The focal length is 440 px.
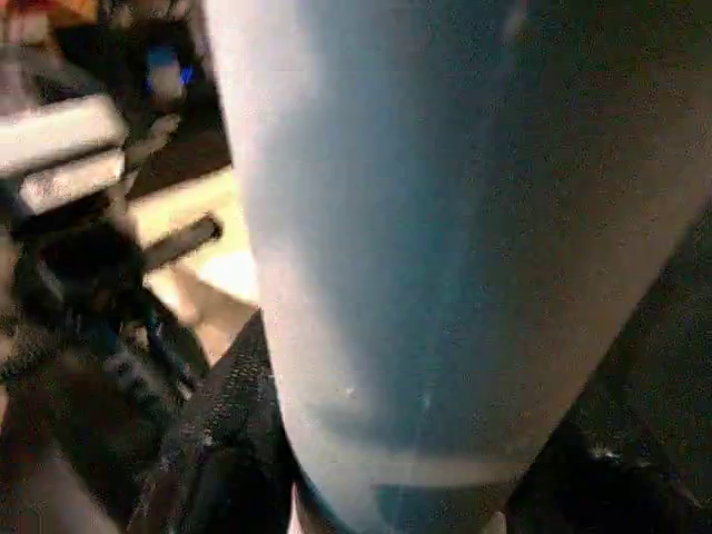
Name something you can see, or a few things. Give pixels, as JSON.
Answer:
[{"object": "tube", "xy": [445, 246]}]

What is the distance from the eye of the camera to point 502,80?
3.6 cm

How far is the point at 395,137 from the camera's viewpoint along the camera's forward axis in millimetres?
39

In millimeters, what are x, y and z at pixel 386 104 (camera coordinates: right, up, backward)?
(3, 14, -38)

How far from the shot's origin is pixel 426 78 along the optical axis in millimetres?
36

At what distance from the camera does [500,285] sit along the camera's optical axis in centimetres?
4.7

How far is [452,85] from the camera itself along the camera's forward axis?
36 millimetres

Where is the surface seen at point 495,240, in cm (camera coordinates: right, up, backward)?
(1.4, 0.3, -4.4)

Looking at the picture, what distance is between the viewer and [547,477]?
2.95 inches

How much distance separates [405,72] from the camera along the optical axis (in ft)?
0.12

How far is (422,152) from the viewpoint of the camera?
40 mm
